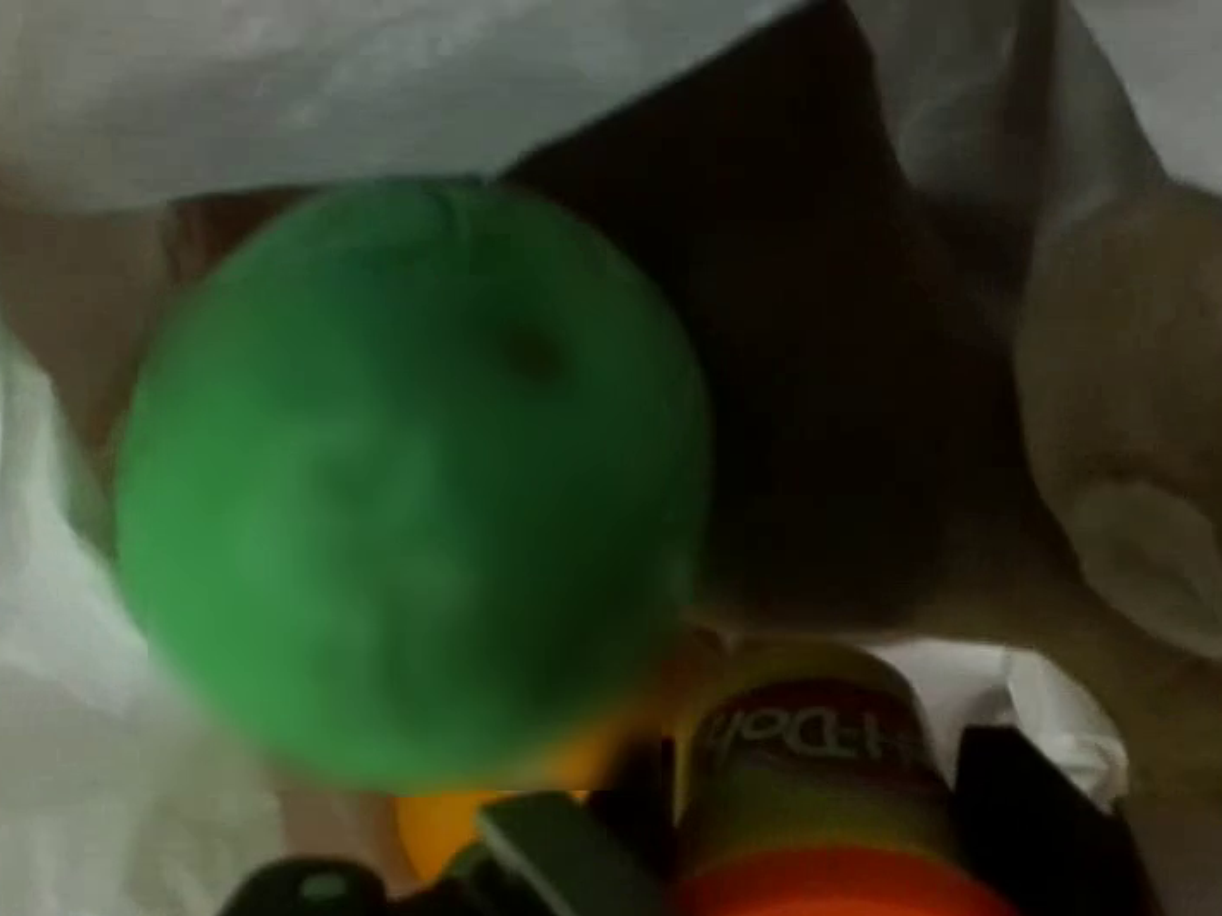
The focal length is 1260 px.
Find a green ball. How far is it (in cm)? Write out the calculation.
Position in the image: (415, 466)
Edges: (412, 183), (412, 789)
Apparent span = 789 - 183 = 606 px
Real span ~ 7.6 cm
Depth = focal length * real span / apparent span = 1260 * 7.6 / 606 = 15.8 cm
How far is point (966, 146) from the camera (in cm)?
19.9
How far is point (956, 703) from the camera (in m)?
0.245
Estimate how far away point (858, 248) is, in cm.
18.8
